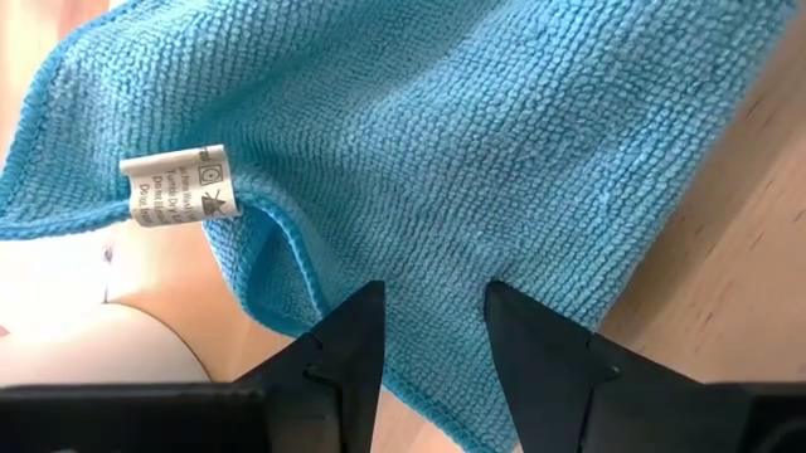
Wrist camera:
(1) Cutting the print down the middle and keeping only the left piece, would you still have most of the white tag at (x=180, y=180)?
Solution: yes
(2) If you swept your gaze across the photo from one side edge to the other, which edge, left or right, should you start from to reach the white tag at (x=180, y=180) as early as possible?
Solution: left
